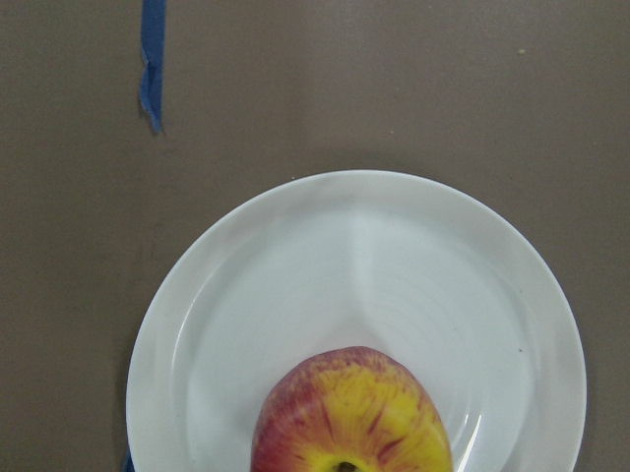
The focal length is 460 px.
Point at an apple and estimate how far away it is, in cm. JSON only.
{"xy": [348, 412], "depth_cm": 13.8}
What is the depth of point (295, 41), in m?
0.194
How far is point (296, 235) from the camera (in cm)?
18.9
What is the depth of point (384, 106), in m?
0.197
